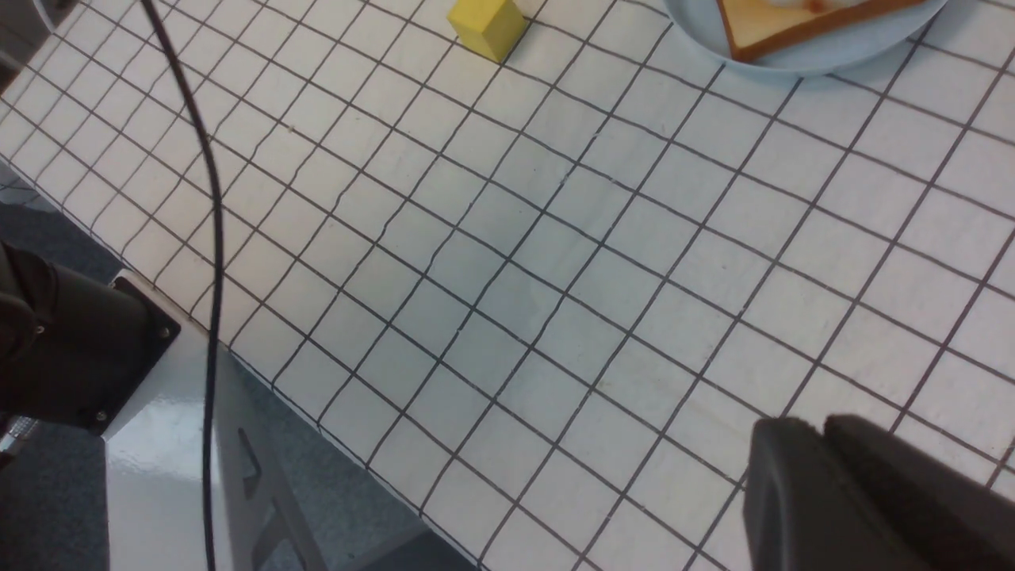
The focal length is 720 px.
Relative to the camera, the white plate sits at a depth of 17 inches.
